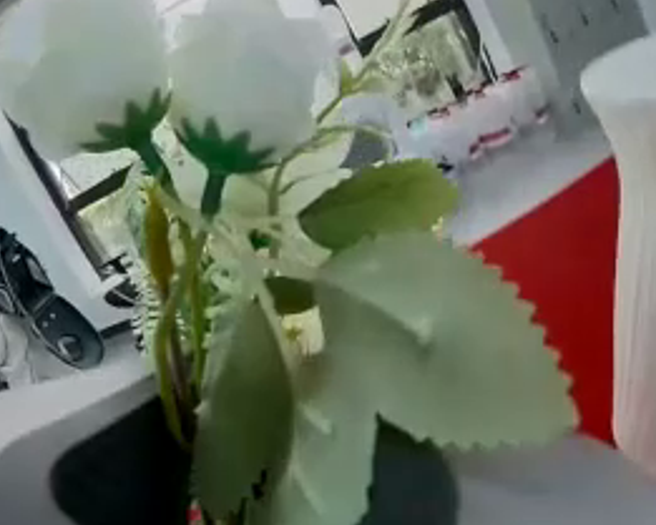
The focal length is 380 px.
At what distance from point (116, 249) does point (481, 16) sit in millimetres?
3418

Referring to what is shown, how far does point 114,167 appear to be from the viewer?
263.0 centimetres

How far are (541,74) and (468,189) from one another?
2.844ft

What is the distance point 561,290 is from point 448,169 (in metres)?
2.107

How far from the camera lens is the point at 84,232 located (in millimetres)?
2820

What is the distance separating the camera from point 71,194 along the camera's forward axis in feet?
8.780

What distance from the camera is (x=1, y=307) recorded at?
1.505 m

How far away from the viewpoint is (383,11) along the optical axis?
246.1cm

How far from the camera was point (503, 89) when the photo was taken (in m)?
2.231

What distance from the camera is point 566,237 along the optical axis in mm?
453

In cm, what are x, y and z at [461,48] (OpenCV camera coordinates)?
(112.1, -160.0, 270.4)

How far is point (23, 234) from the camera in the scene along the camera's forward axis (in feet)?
7.909

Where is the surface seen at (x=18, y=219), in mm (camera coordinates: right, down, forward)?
(-2386, -225, 2355)
